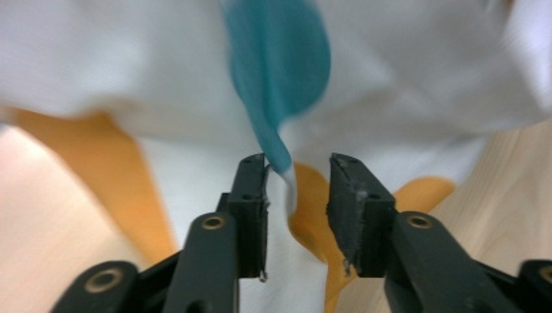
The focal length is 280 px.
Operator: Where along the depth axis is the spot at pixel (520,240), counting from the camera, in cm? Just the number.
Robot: 16.9
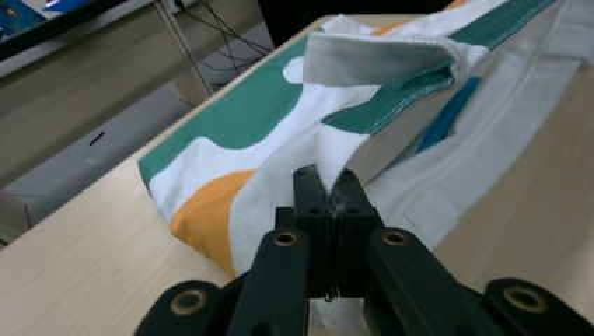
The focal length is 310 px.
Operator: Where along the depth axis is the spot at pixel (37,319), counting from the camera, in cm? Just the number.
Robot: 31.1
